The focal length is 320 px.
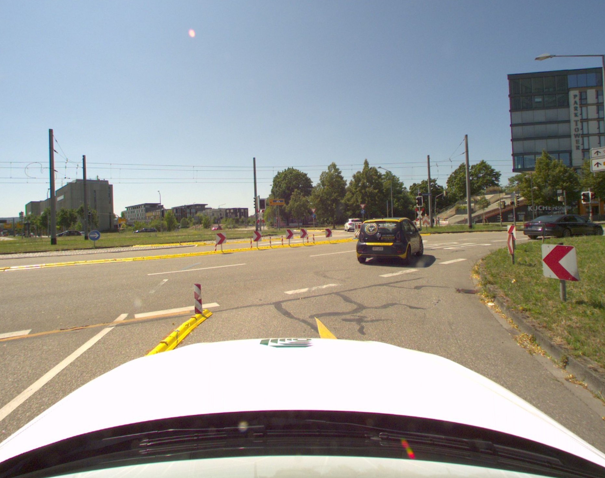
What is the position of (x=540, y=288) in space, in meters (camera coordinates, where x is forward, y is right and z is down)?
(5.92, 4.14, 0.83)

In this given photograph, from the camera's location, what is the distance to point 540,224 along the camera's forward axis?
59.7ft

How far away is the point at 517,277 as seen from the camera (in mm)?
6722

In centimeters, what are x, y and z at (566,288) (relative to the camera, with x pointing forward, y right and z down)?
(598, 461, 84)

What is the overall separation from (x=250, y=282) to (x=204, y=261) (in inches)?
180

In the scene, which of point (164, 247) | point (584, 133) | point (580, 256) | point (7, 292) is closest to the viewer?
point (7, 292)

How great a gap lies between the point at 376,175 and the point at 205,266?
163 ft

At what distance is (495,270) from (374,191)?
1917 inches

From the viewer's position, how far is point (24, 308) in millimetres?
5684

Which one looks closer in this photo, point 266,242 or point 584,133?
point 266,242

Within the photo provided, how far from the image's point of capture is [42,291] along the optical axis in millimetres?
7090

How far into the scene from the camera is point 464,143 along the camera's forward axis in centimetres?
3056

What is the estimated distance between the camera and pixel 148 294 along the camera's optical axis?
261 inches

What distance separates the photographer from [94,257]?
13956 mm

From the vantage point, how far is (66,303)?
235 inches

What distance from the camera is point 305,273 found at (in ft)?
29.1

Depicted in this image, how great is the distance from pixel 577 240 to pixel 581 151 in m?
65.5

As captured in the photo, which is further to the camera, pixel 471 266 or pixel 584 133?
pixel 584 133

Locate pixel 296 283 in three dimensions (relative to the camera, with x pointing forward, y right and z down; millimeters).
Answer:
(7663, -167, 1034)

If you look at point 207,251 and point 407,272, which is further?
point 207,251

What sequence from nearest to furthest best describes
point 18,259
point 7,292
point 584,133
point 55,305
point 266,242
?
point 55,305
point 7,292
point 18,259
point 266,242
point 584,133

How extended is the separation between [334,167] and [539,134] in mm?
39926

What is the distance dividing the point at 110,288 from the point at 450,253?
11.7m
